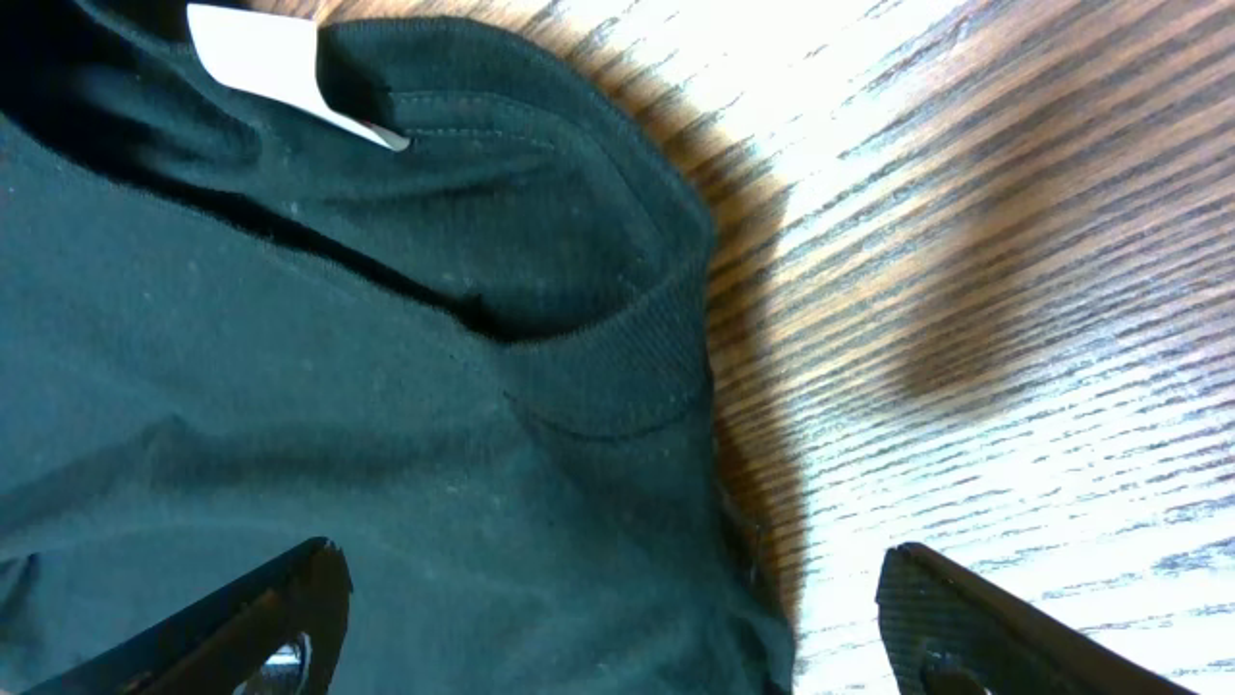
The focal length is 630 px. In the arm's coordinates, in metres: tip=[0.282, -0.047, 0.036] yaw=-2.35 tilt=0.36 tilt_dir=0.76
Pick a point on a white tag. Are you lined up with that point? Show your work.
White tag: pixel (255, 47)
Going straight down, the gripper lands at: (674, 450)
Offset right in the picture ≈ -0.087 m
Offset up in the picture ≈ 0.074 m
Picture right, in the arm's axes = (cos(yaw), sin(yaw)) = (cos(-2.35), sin(-2.35)) = (-0.703, -0.711)
Picture up, in the arm's axes = (-sin(yaw), cos(yaw)) = (0.711, -0.703)
Move = offset right · picture right + offset up · picture up = -0.087 · (-0.703, -0.711) + 0.074 · (0.711, -0.703) = (0.114, 0.010) m
New position = tip + move = (0.282, -0.047) + (0.114, 0.010) = (0.396, -0.037) m
Distance to move = √(0.114² + 0.010²) = 0.114 m
Lined up (within 0.02 m)? 0.114 ≥ 0.02, so no
